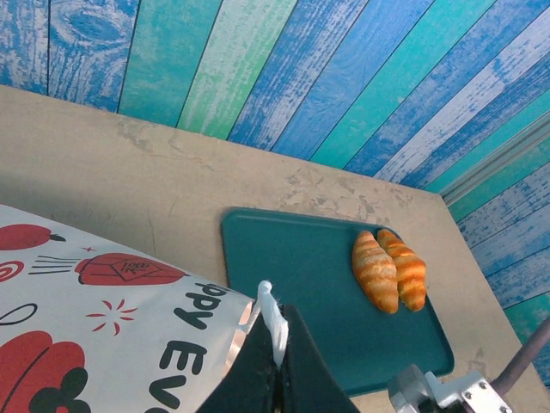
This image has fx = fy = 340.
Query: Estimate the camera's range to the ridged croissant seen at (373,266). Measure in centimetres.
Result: 52.9 cm
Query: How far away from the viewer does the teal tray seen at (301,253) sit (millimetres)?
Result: 525 mm
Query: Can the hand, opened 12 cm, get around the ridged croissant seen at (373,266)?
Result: yes
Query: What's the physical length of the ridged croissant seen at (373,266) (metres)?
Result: 0.120 m
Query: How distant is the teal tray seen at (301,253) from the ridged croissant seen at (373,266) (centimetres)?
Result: 11.6 cm
